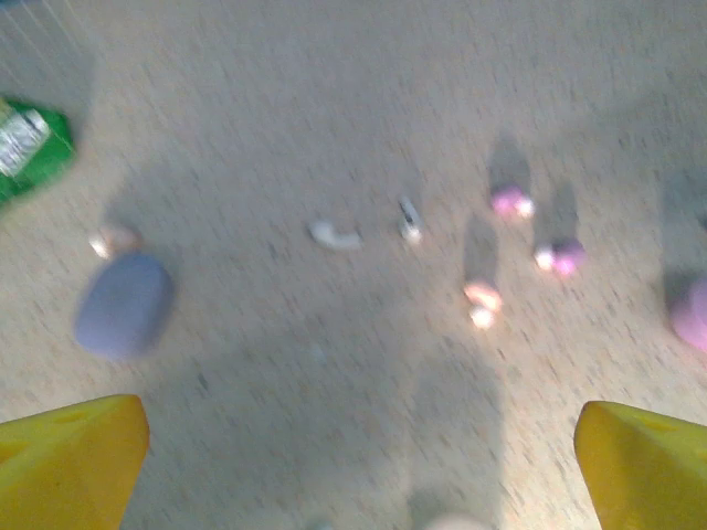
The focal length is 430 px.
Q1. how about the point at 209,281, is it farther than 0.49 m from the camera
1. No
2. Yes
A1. 1

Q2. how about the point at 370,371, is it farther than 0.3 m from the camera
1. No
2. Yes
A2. 1

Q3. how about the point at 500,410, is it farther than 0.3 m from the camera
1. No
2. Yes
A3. 1

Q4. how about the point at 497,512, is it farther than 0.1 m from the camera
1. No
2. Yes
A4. 2

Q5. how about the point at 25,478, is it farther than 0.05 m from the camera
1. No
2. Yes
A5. 2

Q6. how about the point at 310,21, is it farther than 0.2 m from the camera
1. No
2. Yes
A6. 2

